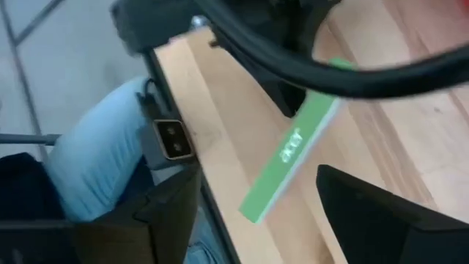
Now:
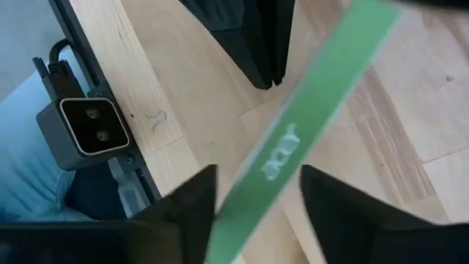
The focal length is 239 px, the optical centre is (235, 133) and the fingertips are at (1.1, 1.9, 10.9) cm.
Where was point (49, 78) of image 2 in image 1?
[145, 105]
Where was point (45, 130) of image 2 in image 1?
[142, 140]
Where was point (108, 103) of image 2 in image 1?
[180, 123]
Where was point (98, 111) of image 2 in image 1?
[174, 129]
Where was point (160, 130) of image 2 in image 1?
[215, 144]
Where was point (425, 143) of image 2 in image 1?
[421, 158]
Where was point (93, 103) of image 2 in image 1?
[171, 123]
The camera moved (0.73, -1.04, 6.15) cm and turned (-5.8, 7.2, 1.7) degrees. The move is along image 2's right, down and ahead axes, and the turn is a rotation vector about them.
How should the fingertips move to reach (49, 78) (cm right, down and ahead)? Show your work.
Same point in image 1: (145, 105)
Lens distortion: small
Corrected for the turn = (145, 105) rotated by (5.8, -7.2, -1.7) degrees = (106, 81)
Disparity in x = 106 − 49 = 57 px
Pixels from centre = 106 − 235 = -129 px
Depth = (focal length × move right − pixels from centre × move ahead) / disparity = (239 × 0.73 − (-129) × 6.15) / 57 = (174.47 − (-793.35)) / 57 = 967.82 / 57 = 17.0 cm
Right of the camera ≈ -13.4 cm
Down from the camera ≈ -4.0 cm
Offset = (right, down, depth) − fingertips = (-13.4, -4.0, 17.0) − (1.1, 1.9, 10.9) = (-14.5, -5.9, 6.1) cm
Is that point where the fingertips would close? no
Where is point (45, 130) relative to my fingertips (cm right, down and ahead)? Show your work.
Same point in image 1: (142, 140)
Lens distortion: small
Corrected for the turn = (142, 140) rotated by (5.8, -7.2, -1.7) degrees = (105, 119)
Disparity in x = 105 − 45 = 60 px
Pixels from centre = 105 − 235 = -130 px
Depth = (focal length × move right − pixels from centre × move ahead) / disparity = (239 × 0.73 − (-130) × 6.15) / 60 = (174.47 − (-799.5)) / 60 = 973.97 / 60 = 16.2 cm
Right of the camera ≈ -13.1 cm
Down from the camera ≈ -0.2 cm
Offset = (right, down, depth) − fingertips = (-13.1, -0.2, 16.2) − (1.1, 1.9, 10.9) = (-14.2, -2.1, 5.3) cm
Is that point where the fingertips would close? no
